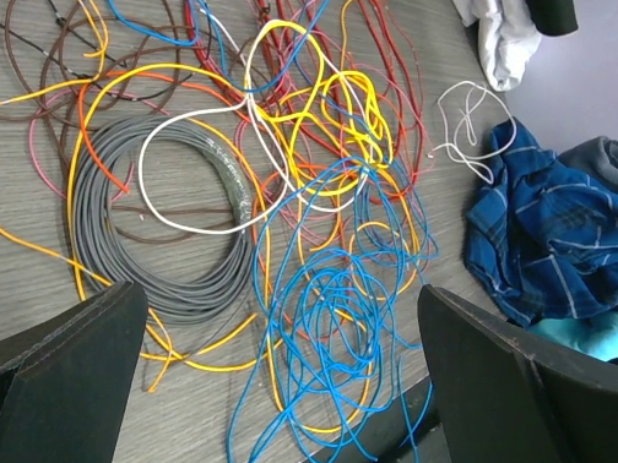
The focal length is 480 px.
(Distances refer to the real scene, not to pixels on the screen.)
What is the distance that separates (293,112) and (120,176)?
0.153 metres

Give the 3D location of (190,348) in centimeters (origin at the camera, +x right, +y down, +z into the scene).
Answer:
(-6.7, 6.6, 26.8)

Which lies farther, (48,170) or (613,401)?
(48,170)

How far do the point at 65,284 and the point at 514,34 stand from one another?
2.001ft

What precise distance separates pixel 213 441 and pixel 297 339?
0.086 meters

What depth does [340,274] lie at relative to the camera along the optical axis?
0.360 m

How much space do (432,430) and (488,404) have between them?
34.2 cm

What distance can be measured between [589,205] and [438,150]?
0.615 feet

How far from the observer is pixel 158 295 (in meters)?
0.255

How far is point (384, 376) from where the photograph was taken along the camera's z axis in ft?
1.242

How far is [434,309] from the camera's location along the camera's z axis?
0.135 m

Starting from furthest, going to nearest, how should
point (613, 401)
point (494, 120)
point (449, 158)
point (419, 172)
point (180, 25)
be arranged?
1. point (494, 120)
2. point (449, 158)
3. point (419, 172)
4. point (180, 25)
5. point (613, 401)

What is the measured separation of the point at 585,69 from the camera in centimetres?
66.9

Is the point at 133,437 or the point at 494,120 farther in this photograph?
the point at 494,120

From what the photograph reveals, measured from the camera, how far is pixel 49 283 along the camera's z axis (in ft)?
0.736

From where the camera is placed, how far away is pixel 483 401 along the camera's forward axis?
0.103 meters

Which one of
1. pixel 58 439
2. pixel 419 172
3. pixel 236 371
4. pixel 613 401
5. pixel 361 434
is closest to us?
pixel 613 401

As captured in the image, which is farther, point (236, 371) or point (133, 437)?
point (236, 371)

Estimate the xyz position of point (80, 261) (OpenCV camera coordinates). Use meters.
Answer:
(-0.112, 0.015, 0.231)

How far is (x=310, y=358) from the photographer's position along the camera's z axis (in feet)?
1.080

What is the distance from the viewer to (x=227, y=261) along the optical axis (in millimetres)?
293

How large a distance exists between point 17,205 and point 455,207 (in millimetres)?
420

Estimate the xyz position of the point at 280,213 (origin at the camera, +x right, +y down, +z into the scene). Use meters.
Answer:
(-0.020, -0.012, 0.338)
